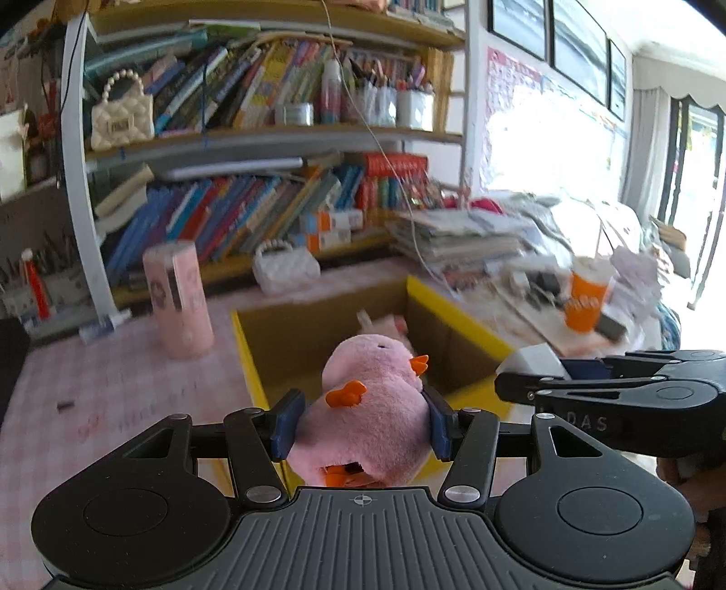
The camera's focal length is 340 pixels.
Query: How far away does the pink plush duck at (x=372, y=408) sit from the point where this was shot?
A) 16 millimeters
B) 31 millimeters
C) 112 millimeters
D) 59 millimeters
Result: C
Query: How far back from the lens is pixel (x=359, y=481)?
A) 191 millimeters
B) 354 millimeters
C) 103 millimeters
Result: C
Query: Is the pink checked worktop at (x=112, y=385) further back in the scene than pixel (x=320, y=190)?
A) No
B) Yes
Result: A
Query: Which is at less depth: pixel (x=536, y=300) or pixel (x=411, y=165)?
A) pixel (x=536, y=300)
B) pixel (x=411, y=165)
Result: A
Query: What's nearer the camera in this picture, pixel (x=507, y=139) or pixel (x=178, y=161)?
A) pixel (x=507, y=139)
B) pixel (x=178, y=161)
Result: B
Query: Guess how far pixel (x=527, y=46) is from the lens.
A) 1135 millimeters
B) 1826 millimeters
Result: A
Query: Find the distance between the pink checked worktop at (x=112, y=385) and the pink plush duck at (x=372, y=408).
A) 474 millimeters
B) 322 millimeters
Result: A
